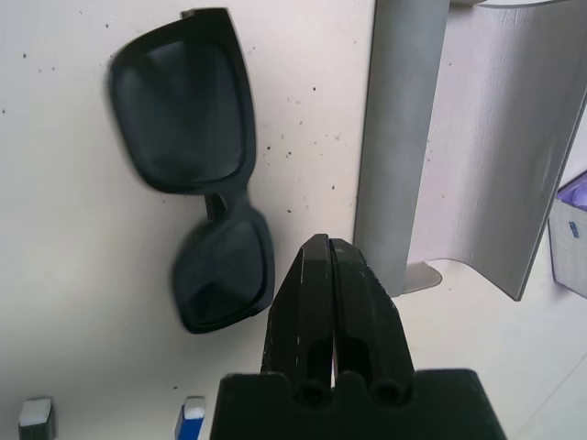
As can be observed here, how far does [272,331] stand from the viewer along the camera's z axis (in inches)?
3.45

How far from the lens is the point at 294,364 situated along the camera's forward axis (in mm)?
76

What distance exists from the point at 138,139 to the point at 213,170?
3.2 centimetres

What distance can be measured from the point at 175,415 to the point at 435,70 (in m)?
0.23

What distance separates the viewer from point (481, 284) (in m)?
0.27

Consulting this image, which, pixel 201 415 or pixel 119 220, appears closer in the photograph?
pixel 119 220

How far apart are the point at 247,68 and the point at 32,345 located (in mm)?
161

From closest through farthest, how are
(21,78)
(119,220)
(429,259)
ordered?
(21,78)
(119,220)
(429,259)

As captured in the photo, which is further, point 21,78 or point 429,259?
point 429,259

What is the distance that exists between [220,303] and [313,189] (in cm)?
7.7

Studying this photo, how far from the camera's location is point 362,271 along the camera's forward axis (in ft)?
0.35

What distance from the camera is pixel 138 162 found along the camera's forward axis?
0.497ft

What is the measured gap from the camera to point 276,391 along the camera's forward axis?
0.201 feet

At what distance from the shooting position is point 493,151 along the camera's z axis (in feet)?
0.70

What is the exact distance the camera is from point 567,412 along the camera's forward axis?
0.41 meters

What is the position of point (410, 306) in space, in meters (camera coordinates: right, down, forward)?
(0.084, 0.062, 0.250)

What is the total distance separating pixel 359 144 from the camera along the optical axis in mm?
186

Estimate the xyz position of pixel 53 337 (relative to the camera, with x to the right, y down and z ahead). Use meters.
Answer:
(-0.112, 0.057, 0.170)

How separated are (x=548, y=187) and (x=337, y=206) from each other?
10.7 cm

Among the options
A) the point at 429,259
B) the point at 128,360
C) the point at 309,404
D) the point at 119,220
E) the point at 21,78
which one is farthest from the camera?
the point at 429,259

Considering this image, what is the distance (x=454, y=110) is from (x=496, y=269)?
97 mm

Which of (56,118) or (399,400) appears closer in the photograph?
(399,400)

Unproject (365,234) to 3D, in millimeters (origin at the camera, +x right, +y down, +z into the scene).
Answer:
(42, 9, 198)
